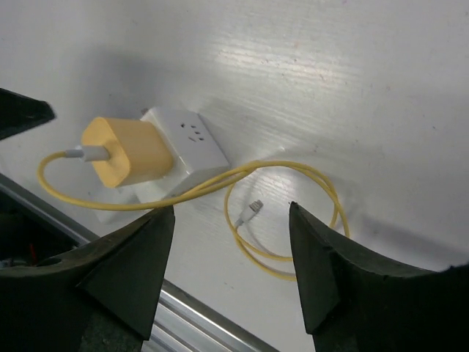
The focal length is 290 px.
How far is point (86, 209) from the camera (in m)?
0.348
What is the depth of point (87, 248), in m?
0.089
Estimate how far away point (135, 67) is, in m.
0.284
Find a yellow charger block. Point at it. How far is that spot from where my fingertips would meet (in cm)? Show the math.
Where the fingertips would meet: at (230, 210), depth ≈ 14.9 cm
Yellow charger block: at (134, 143), depth ≈ 18.1 cm
Forward = object depth - fingertip depth = 18.1 - 14.9 = 3.2 cm
Right of the fingertips ≈ -6.1 cm
Down from the fingertips ≈ -3.8 cm
Straight-line distance = sqrt(forward^2 + right^2 + down^2) = sqrt(3.2^2 + (-6.1)^2 + (-3.8)^2) = 7.9 cm
